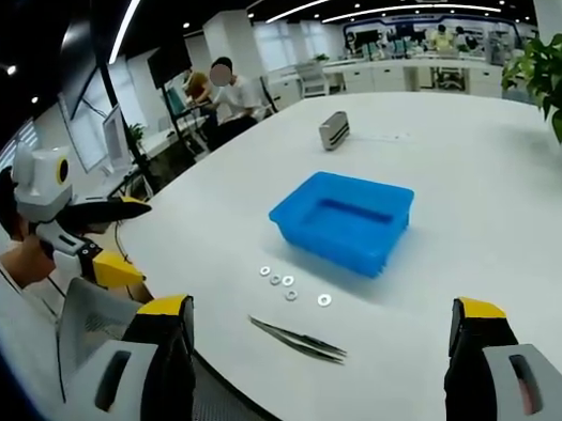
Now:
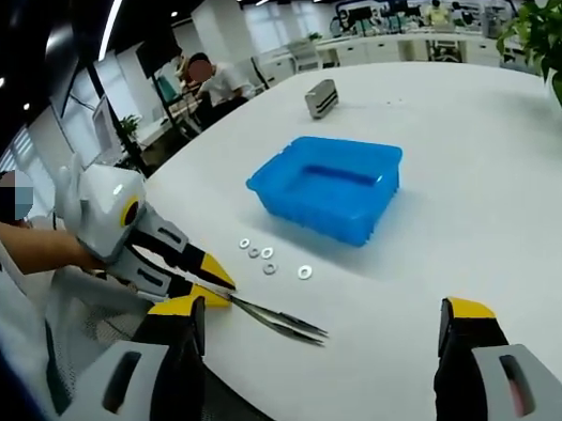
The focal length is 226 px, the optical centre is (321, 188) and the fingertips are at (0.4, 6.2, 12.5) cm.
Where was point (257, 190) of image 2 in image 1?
[278, 222]
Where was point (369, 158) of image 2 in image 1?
[384, 198]
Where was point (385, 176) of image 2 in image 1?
[398, 216]
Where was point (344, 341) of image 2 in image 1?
[361, 360]
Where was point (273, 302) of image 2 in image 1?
[296, 326]
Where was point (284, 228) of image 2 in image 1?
[303, 258]
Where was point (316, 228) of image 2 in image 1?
[334, 260]
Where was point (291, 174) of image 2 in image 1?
[309, 207]
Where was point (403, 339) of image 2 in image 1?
[412, 357]
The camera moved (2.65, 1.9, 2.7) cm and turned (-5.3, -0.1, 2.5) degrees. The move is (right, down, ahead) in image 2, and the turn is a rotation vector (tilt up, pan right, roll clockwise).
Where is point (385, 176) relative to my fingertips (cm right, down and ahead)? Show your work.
Match in image 1: (398, 216)
Lens distortion: too large to triangulate
Estimated depth ~ 21.7 cm
Right of the camera ~ 6.4 cm
Down from the camera ~ -1.2 cm
Offset = (right, down, depth) - fingertips = (6.4, -1.2, 21.7) - (0.4, 6.2, 12.5) = (6.0, -7.4, 9.2) cm
If I closed now, would that point be between the fingertips? no
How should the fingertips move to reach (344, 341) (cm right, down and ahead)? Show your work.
Match in image 1: (361, 360)
Lens distortion: too large to triangulate
Estimated depth ~ 15.7 cm
Right of the camera ~ 1.9 cm
Down from the camera ~ 12.8 cm
Offset = (right, down, depth) - fingertips = (1.9, 12.8, 15.7) - (0.4, 6.2, 12.5) = (1.5, 6.6, 3.2) cm
If I closed now, would that point be between the fingertips? no
